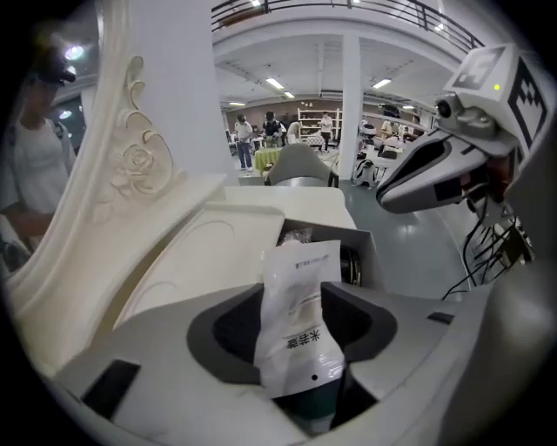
From the surface at column 220, row 185, how far is the surface at column 314, row 177 in cm?
84.7 cm
From the surface at column 357, row 174, how far is the surface at column 180, row 233 in cm?
236.3 cm
From the surface at column 305, row 184, how far is the surface at column 311, row 97 in cm?
392.3 cm
